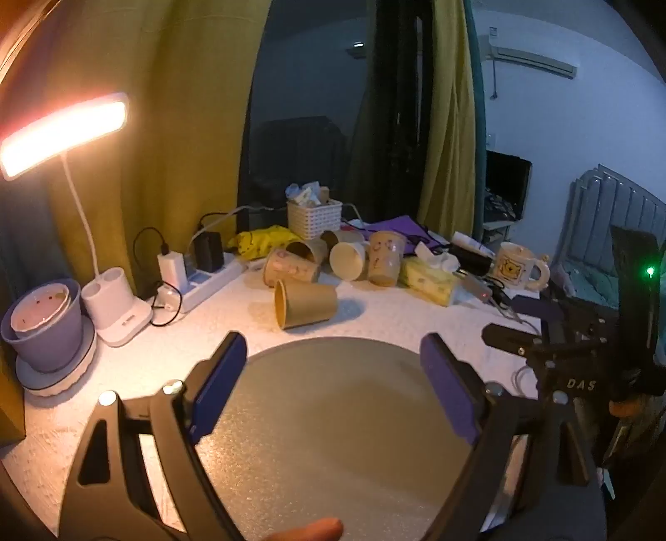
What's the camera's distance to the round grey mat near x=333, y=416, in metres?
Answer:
0.224 m
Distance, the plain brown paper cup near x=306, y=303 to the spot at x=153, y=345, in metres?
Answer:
0.228 m
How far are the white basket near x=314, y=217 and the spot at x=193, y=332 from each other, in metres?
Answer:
0.331 m
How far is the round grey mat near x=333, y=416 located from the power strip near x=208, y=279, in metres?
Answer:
0.311 m
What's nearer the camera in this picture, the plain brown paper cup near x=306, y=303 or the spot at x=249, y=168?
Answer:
the plain brown paper cup near x=306, y=303
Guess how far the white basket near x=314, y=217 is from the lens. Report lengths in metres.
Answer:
0.527 m
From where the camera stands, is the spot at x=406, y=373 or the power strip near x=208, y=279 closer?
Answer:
the spot at x=406, y=373
